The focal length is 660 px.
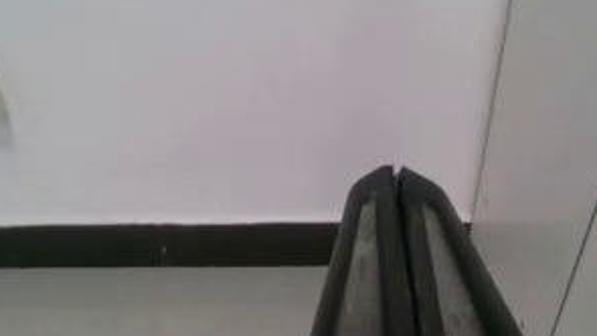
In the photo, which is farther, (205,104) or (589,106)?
(205,104)

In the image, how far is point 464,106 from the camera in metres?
0.620

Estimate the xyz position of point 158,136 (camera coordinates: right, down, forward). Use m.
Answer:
(-0.131, -0.029, 0.635)

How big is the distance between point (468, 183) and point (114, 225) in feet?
1.200

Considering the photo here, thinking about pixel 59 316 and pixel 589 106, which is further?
pixel 59 316

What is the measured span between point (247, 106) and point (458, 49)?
198 mm

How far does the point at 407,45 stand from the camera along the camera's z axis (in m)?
0.588

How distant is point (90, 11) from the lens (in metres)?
0.572

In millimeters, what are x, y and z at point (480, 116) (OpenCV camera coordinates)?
(174, -49, 625)

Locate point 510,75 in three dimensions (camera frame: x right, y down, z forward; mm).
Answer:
(182, -78, 559)

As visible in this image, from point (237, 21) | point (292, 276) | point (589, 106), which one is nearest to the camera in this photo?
point (589, 106)

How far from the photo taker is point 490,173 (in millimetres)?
622

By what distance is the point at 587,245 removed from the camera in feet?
1.418

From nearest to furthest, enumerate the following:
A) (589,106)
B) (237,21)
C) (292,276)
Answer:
(589,106)
(237,21)
(292,276)

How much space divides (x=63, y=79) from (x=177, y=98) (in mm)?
99

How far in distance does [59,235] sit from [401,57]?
0.389 metres

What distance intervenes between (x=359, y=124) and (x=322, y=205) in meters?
0.099

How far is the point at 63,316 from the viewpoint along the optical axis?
68.0cm

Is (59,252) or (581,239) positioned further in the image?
(59,252)

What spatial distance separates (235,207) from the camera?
68.0 centimetres

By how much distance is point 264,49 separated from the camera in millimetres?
591

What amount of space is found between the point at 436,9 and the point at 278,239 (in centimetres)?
28.1

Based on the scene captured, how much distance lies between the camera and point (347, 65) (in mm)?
598
